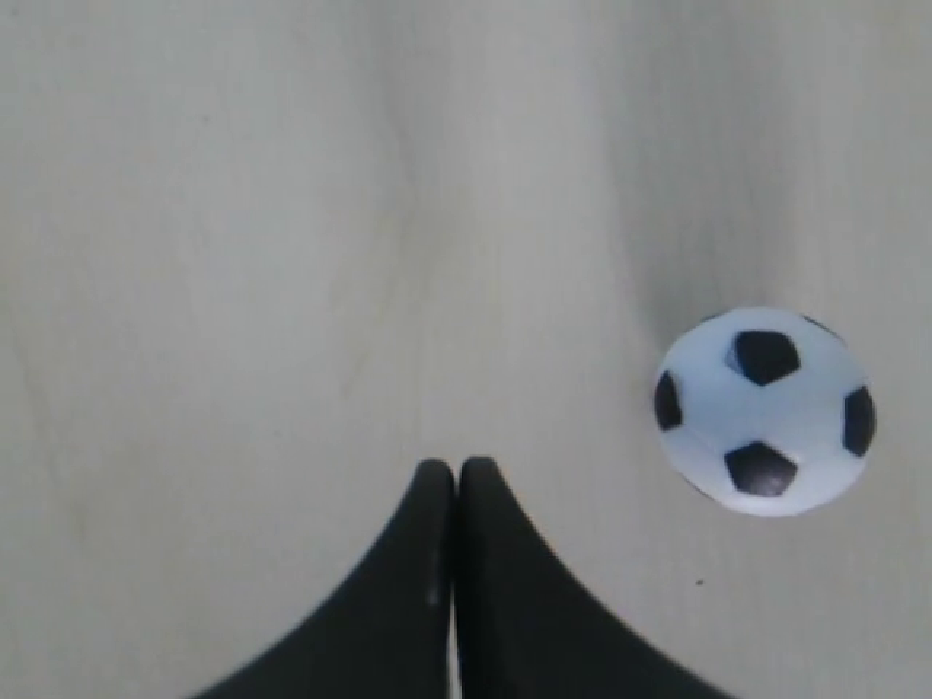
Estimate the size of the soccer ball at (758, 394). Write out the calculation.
Actual span ~ 3.4 cm
Endpoints: (730, 310), (798, 513)
Apparent span = sqrt((798 - 730)**2 + (513 - 310)**2) = 214 px
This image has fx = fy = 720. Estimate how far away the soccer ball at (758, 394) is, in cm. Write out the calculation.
Distance = focal length * actual span / apparent span = 720 * 3.4 / 214 = 11.4 cm
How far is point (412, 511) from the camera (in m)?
0.096
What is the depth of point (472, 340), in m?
0.142
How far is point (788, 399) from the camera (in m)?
0.110
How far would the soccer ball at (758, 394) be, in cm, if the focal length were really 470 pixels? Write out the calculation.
Distance = focal length * actual span / apparent span = 470 * 3.4 / 214 = 7.5 cm
